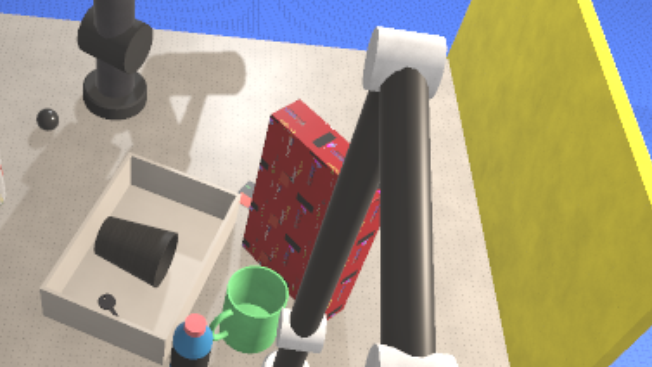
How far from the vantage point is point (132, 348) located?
116.0 cm

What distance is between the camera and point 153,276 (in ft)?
3.916

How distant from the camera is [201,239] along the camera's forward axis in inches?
52.33

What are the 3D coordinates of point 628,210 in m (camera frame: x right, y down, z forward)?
(0.358, 0.035, 1.045)

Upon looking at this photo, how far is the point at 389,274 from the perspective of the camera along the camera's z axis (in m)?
0.645

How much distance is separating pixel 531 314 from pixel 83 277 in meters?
0.681

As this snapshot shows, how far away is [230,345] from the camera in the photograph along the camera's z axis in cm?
120.9

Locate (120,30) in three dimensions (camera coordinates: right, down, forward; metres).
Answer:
(-0.341, -0.254, 1.344)

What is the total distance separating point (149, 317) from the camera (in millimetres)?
1212

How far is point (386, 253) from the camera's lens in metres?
0.655

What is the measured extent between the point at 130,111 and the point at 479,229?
25.76 inches

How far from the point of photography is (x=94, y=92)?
1.453m

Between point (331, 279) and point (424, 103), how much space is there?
0.319m

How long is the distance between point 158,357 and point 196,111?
0.535 m
